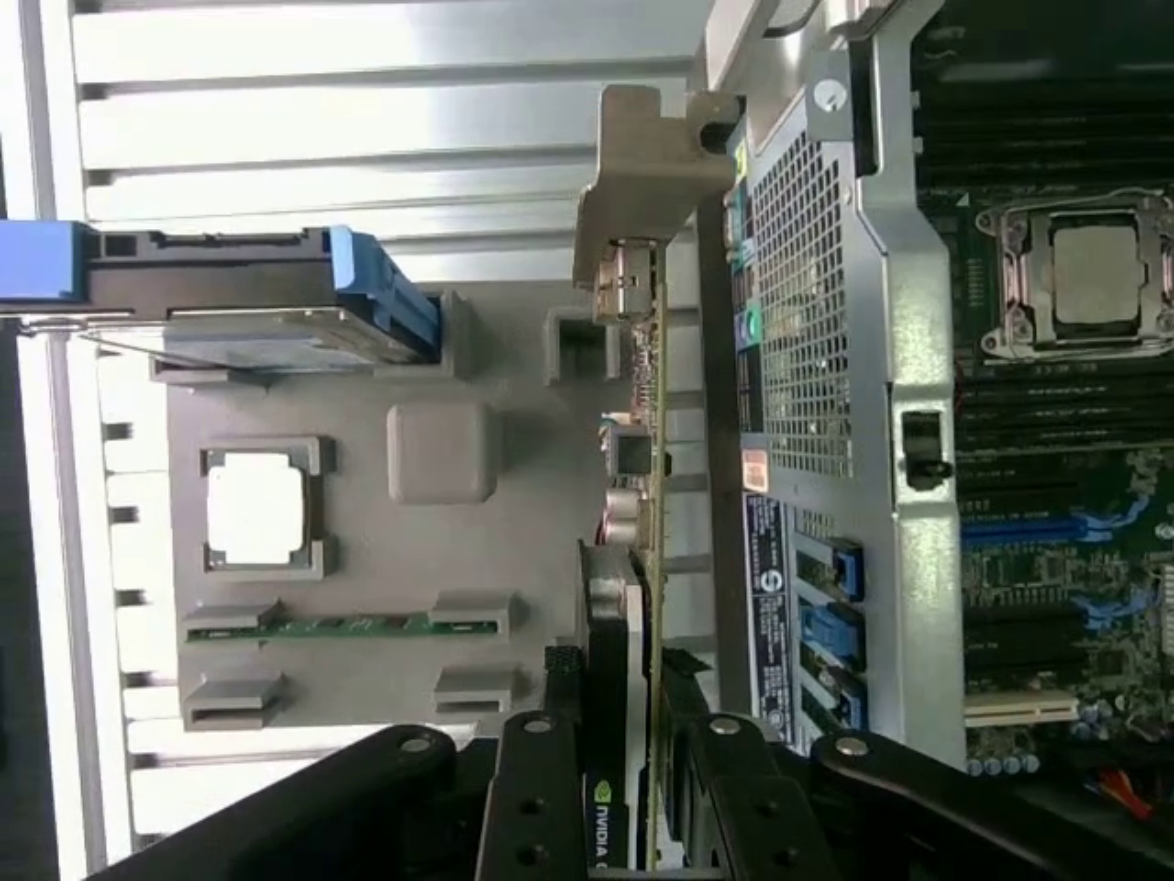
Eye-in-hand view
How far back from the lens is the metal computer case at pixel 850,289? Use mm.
201 mm.

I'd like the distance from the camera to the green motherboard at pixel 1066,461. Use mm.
335 mm.

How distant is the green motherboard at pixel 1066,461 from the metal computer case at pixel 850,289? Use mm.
208 mm.

